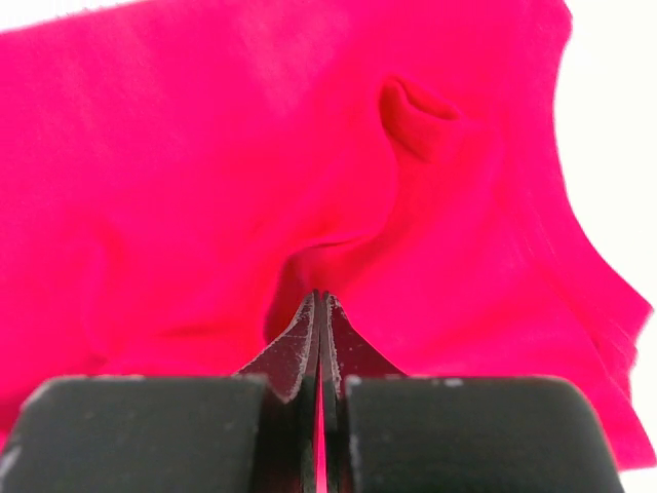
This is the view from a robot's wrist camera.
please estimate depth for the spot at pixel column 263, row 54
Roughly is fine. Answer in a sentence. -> Seen from the camera, the spot at pixel column 263, row 54 lies at a depth of 0.18 meters.
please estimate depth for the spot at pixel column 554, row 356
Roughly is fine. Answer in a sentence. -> Seen from the camera, the spot at pixel column 554, row 356 lies at a depth of 0.18 meters.
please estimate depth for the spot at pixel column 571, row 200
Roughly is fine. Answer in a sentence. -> Seen from the camera, the spot at pixel column 571, row 200 lies at a depth of 0.19 meters.
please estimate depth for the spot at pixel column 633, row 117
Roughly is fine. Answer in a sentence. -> Seen from the camera, the spot at pixel column 633, row 117 lies at a depth of 0.19 meters.
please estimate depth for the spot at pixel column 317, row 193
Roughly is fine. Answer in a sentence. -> Seen from the camera, the spot at pixel column 317, row 193 lies at a depth of 0.18 meters.
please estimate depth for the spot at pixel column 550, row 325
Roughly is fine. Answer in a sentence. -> Seen from the camera, the spot at pixel column 550, row 325 lies at a depth of 0.18 meters.
